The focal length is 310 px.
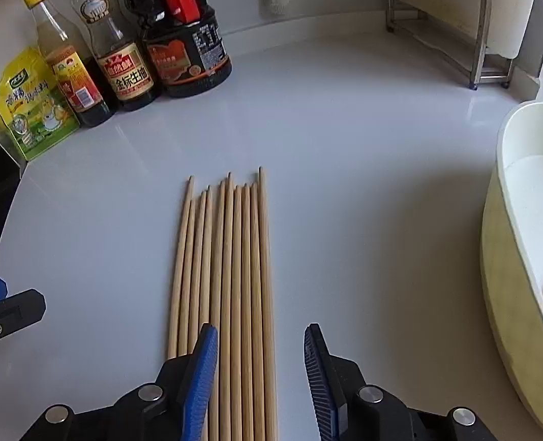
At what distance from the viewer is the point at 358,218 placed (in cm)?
23.1

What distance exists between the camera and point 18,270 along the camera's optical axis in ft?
0.885

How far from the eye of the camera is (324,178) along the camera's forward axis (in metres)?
0.260

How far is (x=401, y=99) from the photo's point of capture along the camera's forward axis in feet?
1.043

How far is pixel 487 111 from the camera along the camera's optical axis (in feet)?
0.962

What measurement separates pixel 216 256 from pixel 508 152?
247 millimetres

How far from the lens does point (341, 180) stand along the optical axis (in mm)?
256

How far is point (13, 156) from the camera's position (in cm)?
38.5

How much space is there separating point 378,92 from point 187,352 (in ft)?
1.080

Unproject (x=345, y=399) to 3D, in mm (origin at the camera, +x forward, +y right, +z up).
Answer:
(74, 21, -48)

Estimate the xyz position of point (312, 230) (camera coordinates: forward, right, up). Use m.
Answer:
(0.231, 0.030, -0.007)

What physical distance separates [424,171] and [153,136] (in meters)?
0.294

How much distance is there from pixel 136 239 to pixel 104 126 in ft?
0.814

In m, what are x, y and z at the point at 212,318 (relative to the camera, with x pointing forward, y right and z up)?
(0.199, -0.039, -0.065)

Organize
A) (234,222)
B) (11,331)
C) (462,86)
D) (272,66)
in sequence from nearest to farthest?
(11,331) → (234,222) → (462,86) → (272,66)

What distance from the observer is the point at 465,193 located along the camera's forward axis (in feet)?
0.753

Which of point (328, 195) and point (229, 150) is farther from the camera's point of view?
point (229, 150)

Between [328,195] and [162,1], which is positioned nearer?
[328,195]

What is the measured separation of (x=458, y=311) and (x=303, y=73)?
33.1 centimetres

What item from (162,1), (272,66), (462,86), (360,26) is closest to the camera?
(162,1)

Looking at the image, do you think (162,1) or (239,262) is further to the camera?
(162,1)

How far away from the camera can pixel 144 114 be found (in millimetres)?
392

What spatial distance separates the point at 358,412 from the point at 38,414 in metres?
0.264
